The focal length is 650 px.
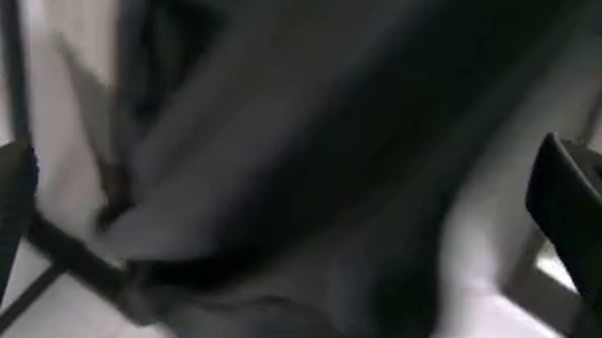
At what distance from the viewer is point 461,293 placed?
3.238 ft

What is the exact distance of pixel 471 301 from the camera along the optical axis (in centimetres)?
98.0

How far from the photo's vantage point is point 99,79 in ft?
2.026

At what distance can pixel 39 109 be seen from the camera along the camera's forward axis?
2.980 ft

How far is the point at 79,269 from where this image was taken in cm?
78.8

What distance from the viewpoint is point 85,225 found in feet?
2.730

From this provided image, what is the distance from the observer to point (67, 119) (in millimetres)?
906

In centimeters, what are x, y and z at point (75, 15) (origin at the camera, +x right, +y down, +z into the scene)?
(-20.5, -14.0, 57.8)

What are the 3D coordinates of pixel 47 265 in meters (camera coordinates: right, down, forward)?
(-0.316, 0.120, 0.786)

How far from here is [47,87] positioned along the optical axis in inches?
36.81

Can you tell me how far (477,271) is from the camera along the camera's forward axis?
101.0 cm
